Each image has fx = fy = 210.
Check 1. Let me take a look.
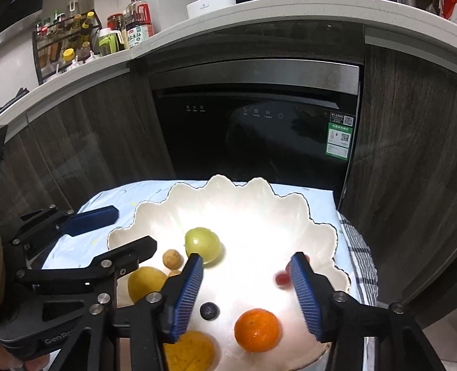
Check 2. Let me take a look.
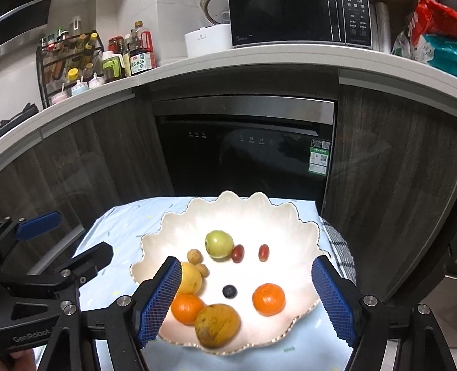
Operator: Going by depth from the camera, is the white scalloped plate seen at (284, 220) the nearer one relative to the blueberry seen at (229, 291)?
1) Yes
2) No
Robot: 2)
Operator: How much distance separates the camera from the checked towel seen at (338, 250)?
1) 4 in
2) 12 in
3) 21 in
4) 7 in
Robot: 2)
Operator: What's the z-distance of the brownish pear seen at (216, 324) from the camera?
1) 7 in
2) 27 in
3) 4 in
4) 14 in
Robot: 1)
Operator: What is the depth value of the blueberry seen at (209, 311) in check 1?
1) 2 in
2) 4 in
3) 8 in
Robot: 3)
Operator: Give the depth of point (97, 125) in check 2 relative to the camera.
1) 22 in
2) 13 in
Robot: 1)
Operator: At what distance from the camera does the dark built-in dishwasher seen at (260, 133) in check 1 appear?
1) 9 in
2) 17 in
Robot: 2)
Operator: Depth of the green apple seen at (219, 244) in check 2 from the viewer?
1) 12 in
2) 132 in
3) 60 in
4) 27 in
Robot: 1)
